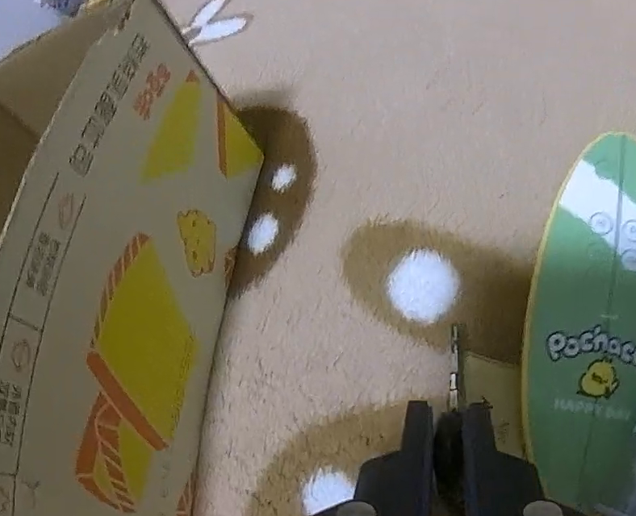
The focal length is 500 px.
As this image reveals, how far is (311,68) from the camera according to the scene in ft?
0.877

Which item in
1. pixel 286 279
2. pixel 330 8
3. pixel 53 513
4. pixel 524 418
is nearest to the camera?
pixel 53 513

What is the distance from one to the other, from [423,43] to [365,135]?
0.227 feet

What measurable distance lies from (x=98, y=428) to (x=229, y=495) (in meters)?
0.060

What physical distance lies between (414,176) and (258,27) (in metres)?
0.188

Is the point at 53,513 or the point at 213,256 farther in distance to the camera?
the point at 213,256

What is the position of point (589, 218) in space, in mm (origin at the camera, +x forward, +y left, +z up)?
(161, -97, 16)

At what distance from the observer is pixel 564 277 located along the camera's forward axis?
0.155 m

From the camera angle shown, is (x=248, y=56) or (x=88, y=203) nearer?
(x=88, y=203)

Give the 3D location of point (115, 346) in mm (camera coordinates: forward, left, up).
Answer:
(152, 68, -27)

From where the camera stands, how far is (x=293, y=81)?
26.7 centimetres

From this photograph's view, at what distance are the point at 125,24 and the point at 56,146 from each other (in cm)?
5.1

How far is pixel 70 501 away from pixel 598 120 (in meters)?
0.243

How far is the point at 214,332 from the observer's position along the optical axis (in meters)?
0.205

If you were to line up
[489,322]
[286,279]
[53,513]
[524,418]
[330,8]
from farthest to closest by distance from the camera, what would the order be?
[330,8] > [286,279] > [489,322] > [524,418] > [53,513]

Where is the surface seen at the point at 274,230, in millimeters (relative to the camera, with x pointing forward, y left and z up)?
(220, 20, 12)

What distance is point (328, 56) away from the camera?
26.8cm

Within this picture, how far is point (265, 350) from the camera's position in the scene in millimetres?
195

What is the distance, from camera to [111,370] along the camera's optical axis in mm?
150

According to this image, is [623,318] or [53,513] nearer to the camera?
[53,513]

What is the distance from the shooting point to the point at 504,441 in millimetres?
144

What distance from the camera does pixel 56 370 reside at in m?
0.129

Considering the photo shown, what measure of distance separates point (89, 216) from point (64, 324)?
0.109ft
